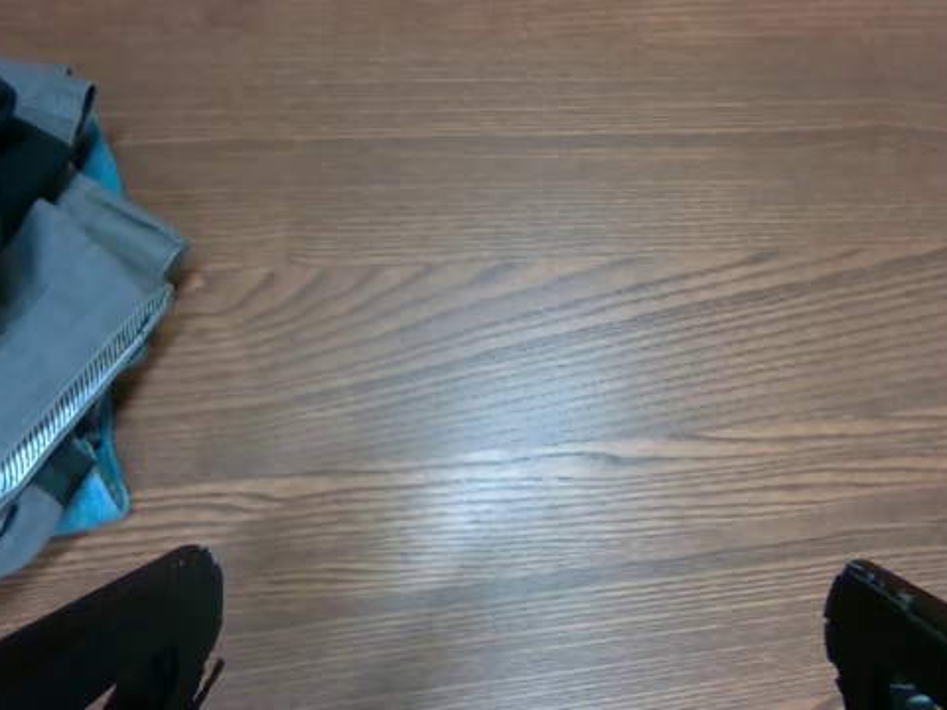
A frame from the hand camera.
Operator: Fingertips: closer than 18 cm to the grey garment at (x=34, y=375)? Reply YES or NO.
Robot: NO
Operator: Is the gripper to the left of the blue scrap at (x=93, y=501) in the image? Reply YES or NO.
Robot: NO
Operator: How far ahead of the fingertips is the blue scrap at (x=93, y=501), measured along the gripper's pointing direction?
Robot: The blue scrap at (x=93, y=501): 17.2 cm.
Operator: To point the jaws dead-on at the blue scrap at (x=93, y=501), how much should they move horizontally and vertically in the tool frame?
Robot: In the end effector's frame, pointing the fingers straight at the blue scrap at (x=93, y=501) calls for a shift of 20.8 cm to the left and 12.5 cm down.
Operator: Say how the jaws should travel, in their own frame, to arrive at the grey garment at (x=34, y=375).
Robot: Go 21.1 cm to the left, 5.5 cm down and 16.9 cm forward.
